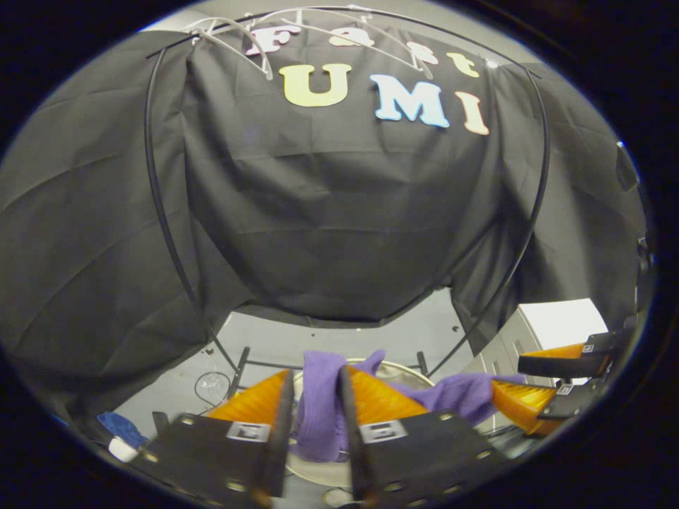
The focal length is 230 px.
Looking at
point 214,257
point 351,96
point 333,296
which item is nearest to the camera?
point 351,96

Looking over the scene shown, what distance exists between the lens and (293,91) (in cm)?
72.2

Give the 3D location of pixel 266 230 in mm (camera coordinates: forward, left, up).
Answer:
(962, 323, 121)

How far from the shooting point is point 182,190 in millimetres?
826

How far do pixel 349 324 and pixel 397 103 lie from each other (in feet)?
4.60

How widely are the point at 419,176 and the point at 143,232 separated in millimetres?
1208

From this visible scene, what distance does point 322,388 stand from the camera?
110 millimetres

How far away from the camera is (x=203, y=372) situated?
1019mm

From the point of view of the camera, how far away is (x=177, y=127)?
0.70 metres

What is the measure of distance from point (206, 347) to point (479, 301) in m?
1.78

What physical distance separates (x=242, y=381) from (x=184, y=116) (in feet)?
5.36

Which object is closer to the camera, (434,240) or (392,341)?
(434,240)

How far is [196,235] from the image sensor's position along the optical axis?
929 millimetres

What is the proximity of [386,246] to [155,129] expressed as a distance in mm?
1269

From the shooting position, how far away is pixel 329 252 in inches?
41.08

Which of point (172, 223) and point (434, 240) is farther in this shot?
point (434, 240)

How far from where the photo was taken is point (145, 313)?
2.439ft

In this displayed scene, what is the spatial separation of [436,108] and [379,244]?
80.7 centimetres

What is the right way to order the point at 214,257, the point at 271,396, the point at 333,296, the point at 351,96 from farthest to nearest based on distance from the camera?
the point at 333,296
the point at 214,257
the point at 351,96
the point at 271,396

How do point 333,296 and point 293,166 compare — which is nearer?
point 293,166

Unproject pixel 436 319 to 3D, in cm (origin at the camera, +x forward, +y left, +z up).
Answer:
(140.8, -67.9, -49.7)

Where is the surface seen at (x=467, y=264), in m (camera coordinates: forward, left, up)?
(1.262, -0.807, -0.069)

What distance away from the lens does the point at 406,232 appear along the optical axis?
1.02 metres
